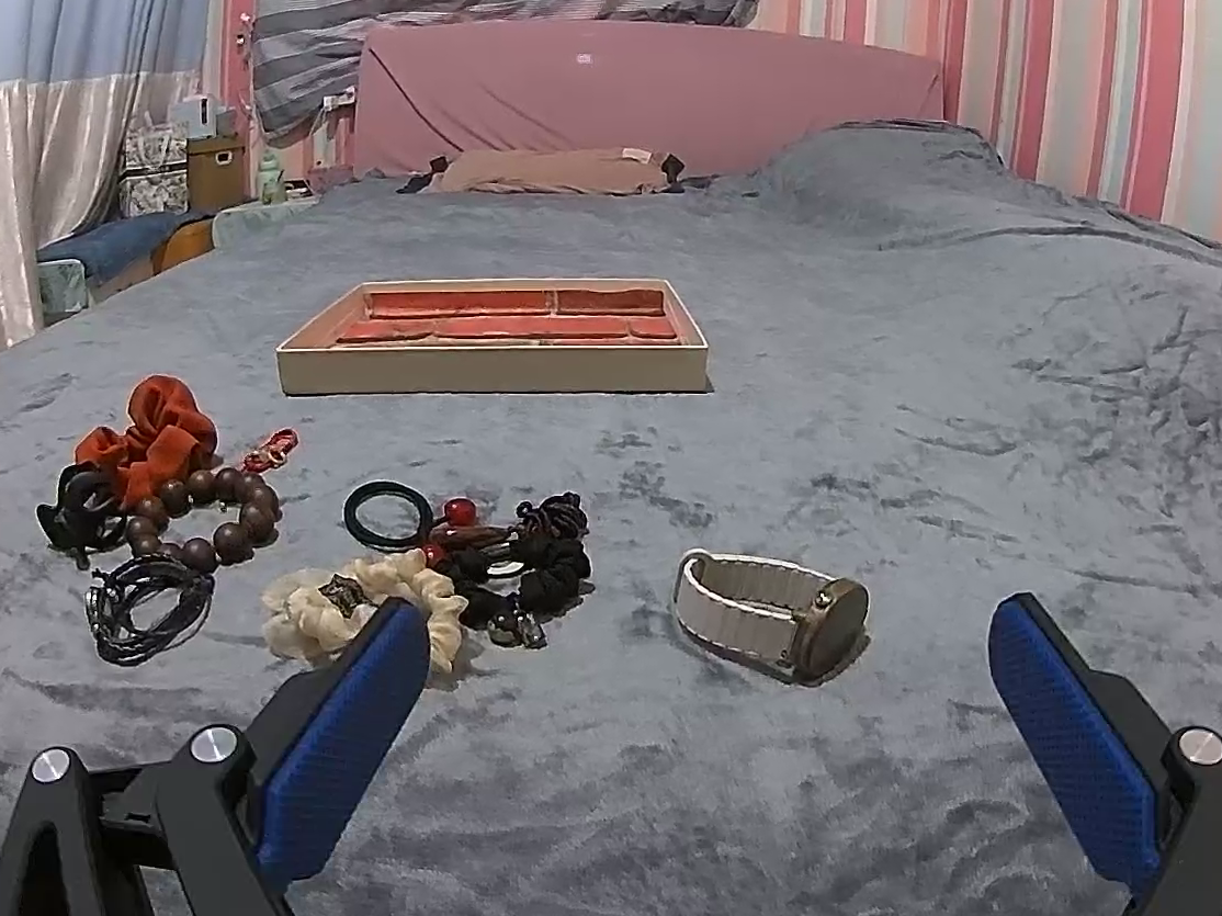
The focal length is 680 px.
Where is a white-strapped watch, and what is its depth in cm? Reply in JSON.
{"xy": [791, 618], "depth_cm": 25.3}
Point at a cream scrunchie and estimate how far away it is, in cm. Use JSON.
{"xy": [304, 628], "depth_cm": 20.3}
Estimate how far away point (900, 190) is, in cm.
124.1
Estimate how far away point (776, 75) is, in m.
2.034
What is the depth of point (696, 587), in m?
0.265
